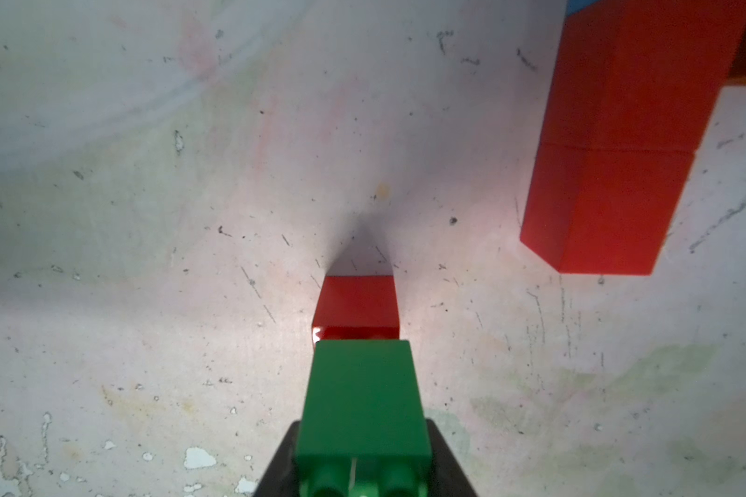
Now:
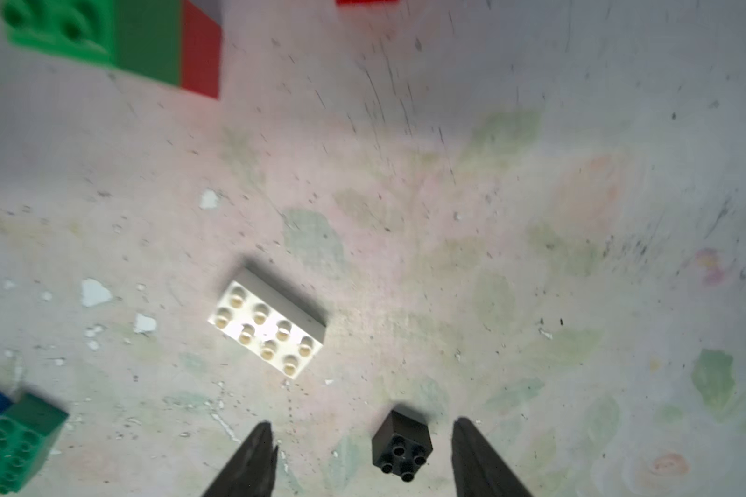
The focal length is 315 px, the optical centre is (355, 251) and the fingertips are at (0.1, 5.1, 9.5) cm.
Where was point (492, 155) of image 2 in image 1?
[652, 380]
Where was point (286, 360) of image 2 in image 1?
out of view
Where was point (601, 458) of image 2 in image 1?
out of view
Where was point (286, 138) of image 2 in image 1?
[433, 350]
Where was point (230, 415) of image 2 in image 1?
out of view
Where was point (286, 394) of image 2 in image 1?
out of view
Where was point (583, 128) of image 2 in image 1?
out of view
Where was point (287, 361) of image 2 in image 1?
out of view
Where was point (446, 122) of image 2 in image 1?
[611, 349]
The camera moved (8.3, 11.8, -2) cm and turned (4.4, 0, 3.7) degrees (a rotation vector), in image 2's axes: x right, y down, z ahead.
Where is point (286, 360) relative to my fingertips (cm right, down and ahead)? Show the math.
In image 1: out of view, so can't triangulate
Depth ≈ 19.8 cm
Right of the camera ≈ -4.3 cm
Down from the camera ≈ 6.3 cm
From the fingertips = (right, down, depth) - fingertips = (-4.3, 6.3, 19.8) - (0.1, 5.1, 9.5) = (-4.4, 1.2, 10.3) cm
Between the fingers? no
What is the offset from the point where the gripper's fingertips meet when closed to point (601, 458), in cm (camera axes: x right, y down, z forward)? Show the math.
In image 1: out of view, so can't triangulate
Depth ≈ 24.5 cm
Right of the camera ≈ 19.2 cm
Down from the camera ≈ 15.0 cm
From the fingertips = (right, down, depth) - fingertips = (19.2, 15.0, 24.5) - (0.1, 5.1, 9.5) = (19.1, 9.9, 15.0) cm
Between the fingers? no
